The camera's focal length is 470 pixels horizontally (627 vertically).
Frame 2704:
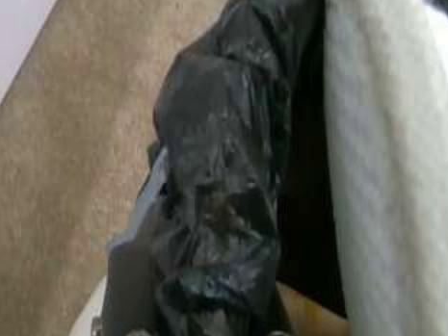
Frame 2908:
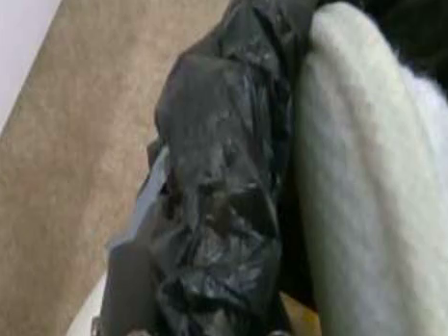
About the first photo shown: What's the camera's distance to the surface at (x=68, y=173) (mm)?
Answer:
557
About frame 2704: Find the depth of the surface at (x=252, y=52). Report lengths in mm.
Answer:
132
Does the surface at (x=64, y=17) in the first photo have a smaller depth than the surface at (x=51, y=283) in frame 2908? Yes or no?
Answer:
No
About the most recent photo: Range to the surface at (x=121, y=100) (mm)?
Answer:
719
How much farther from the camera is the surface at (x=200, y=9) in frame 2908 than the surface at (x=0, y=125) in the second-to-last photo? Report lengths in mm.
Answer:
347
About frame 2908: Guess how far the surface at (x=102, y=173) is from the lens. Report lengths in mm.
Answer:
636
